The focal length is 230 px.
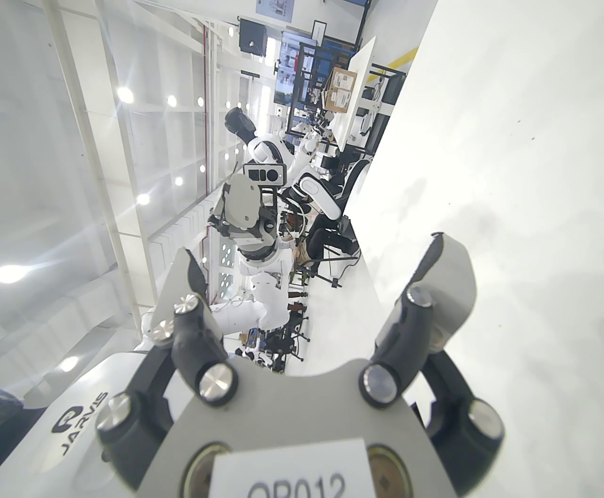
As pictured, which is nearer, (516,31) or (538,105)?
(538,105)

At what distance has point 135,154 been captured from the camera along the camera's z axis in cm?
380.6

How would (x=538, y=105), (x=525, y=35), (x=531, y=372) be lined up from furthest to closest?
(x=525, y=35) > (x=538, y=105) > (x=531, y=372)

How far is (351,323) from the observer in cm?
229.7

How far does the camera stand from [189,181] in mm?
5284

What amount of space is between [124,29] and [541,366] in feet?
17.740

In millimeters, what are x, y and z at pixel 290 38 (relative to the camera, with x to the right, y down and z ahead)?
(-273, -3780, 3976)

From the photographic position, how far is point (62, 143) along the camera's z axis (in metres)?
2.943

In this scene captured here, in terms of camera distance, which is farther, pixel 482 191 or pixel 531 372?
pixel 482 191

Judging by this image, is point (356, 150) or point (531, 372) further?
point (356, 150)

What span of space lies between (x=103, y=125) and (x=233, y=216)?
4.413 m

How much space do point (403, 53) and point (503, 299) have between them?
2775mm

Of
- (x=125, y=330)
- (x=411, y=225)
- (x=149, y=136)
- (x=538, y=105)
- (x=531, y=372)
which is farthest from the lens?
(x=125, y=330)

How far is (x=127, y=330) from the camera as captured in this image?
470.7 centimetres

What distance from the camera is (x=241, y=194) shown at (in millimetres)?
227

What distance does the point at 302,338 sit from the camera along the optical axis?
4.313m

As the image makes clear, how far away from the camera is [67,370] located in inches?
145.75

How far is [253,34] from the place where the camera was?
13.687 ft

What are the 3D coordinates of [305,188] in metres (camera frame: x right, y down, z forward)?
(0.011, -0.408, 1.723)

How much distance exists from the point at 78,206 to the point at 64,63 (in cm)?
198.9

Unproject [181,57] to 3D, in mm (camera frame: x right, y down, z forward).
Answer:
(-2507, -3680, 4254)

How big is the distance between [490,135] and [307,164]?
1402mm

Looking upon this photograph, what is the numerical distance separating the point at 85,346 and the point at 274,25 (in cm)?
715.3
